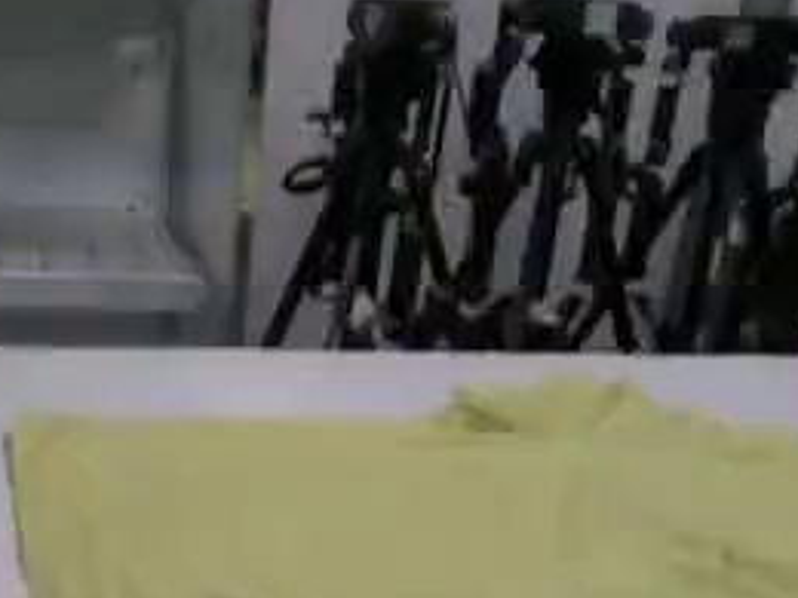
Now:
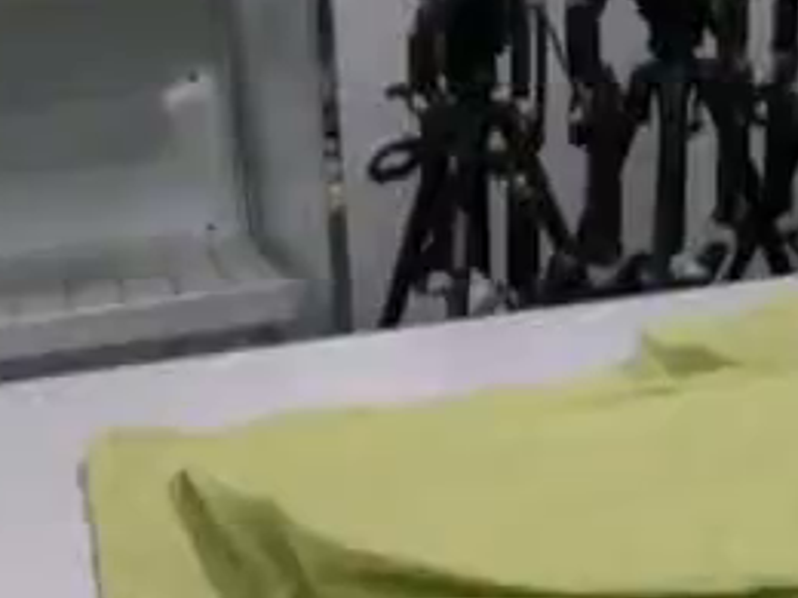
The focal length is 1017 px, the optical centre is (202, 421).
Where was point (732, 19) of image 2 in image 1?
[616, 105]
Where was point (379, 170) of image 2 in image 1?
[292, 183]
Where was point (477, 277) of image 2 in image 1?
[362, 295]
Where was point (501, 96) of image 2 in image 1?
[407, 139]
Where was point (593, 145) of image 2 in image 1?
[479, 198]
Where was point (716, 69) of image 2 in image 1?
[596, 146]
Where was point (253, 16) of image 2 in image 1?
[197, 30]
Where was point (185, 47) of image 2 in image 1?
[133, 37]
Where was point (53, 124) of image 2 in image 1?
out of view
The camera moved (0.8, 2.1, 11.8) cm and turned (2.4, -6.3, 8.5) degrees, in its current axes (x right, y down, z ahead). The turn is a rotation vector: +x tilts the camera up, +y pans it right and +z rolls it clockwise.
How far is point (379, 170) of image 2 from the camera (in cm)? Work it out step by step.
In image 1: (292, 183)
Lens distortion: small
Without the rotation = (292, 183) rotated by (-2.4, 6.3, -8.5) degrees = (371, 205)
Shift in y = 205 - 170 = 35 px
Pixels from centre = 205 - 421 = -216 px
Depth = (focal length * move down - pixels from centre * move ahead) / shift = (1017 * 2.1 - (-216) * 11.8) / 35 = (2135.7 - (-2548.8)) / 35 = 4684.5 / 35 = 133.8 cm
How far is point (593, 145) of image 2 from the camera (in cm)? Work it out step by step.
In image 1: (479, 198)
Lens distortion: small
Without the rotation = (479, 198) rotated by (-2.4, 6.3, -8.5) degrees = (565, 187)
Shift in y = 187 - 145 = 42 px
Pixels from centre = 187 - 421 = -234 px
Depth = (focal length * move down - pixels from centre * move ahead) / shift = (1017 * 2.1 - (-234) * 11.8) / 42 = (2135.7 - (-2761.2)) / 42 = 4896.9 / 42 = 116.6 cm
